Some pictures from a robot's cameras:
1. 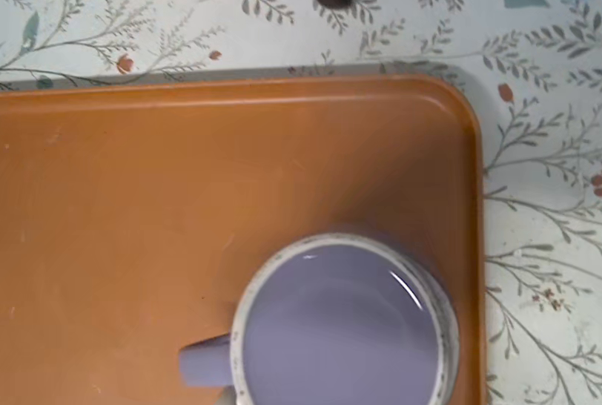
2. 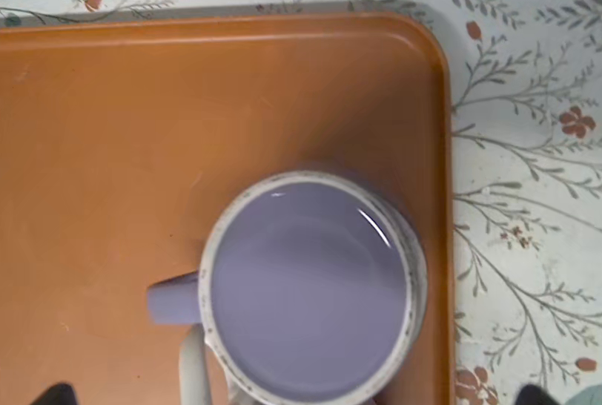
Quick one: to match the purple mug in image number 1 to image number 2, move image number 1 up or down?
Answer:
up
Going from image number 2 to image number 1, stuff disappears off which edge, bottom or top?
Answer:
bottom
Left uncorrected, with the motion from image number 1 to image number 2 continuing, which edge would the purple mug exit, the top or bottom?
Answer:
top
